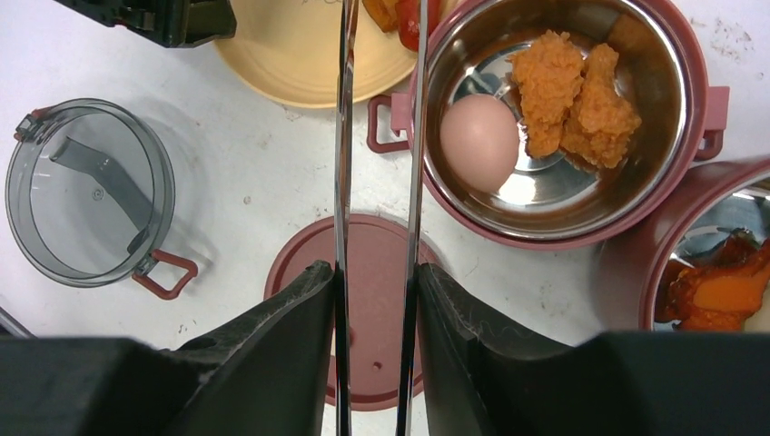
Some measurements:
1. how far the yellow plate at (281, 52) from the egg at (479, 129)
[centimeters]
16.7 cm
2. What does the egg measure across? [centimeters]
4.5 cm
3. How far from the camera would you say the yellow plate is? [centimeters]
29.8 cm
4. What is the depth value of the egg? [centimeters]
22.9 cm
